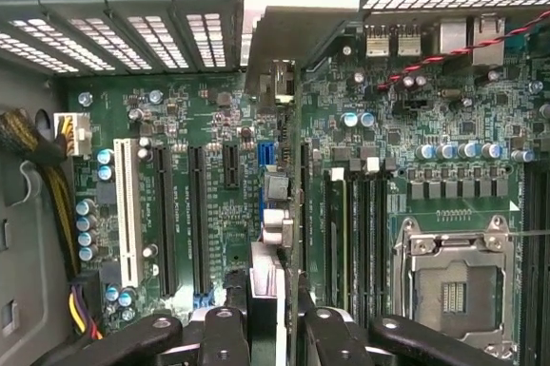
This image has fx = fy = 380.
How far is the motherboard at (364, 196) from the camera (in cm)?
23.2
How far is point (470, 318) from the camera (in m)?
0.231
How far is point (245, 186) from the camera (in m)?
0.225
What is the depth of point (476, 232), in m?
0.230
